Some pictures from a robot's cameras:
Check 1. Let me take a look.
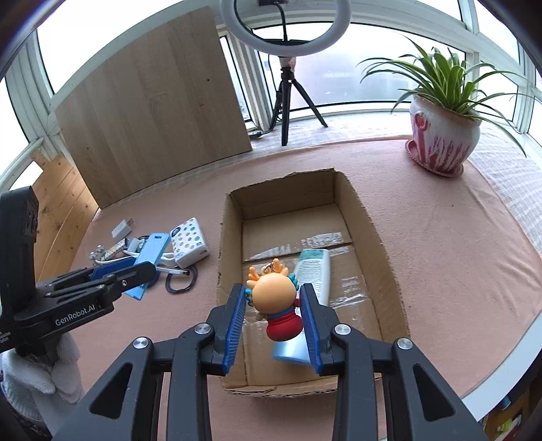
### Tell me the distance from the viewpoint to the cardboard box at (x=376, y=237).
Close to 19.8 cm.

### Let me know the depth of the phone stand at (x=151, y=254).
16.4 cm, roughly.

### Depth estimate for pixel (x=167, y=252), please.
Roughly 33.6 cm.

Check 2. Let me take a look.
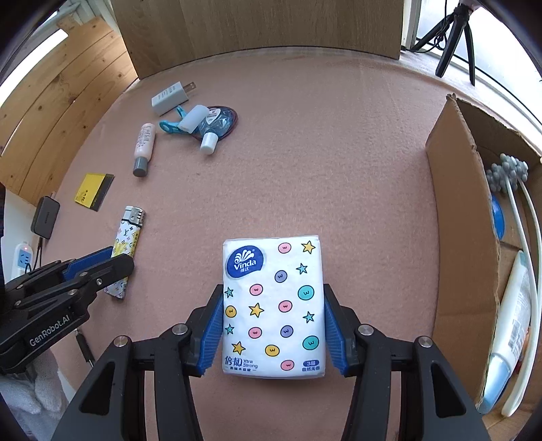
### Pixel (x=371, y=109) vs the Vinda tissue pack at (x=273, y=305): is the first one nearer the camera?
Nope

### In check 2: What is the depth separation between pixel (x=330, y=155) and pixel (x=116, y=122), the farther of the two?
The gap is 9.6 cm.

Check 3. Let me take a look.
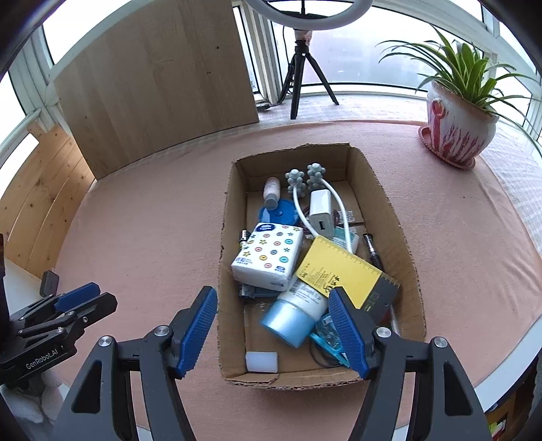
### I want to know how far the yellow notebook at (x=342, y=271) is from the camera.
Roughly 18.3 cm.

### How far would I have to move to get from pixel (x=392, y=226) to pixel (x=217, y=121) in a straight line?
Straight line: 43.6 cm.

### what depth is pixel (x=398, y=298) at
About 16.8 cm from the camera.

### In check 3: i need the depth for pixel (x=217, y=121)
Looks like 43.1 cm.

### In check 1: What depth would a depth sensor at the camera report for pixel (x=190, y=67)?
32.7 cm from the camera.

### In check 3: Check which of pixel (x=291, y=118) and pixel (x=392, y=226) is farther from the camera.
That would be pixel (x=291, y=118).

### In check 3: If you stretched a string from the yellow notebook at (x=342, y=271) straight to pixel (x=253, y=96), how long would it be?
My estimate is 42.0 cm.

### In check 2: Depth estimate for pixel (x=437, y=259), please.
Roughly 11.4 cm from the viewpoint.

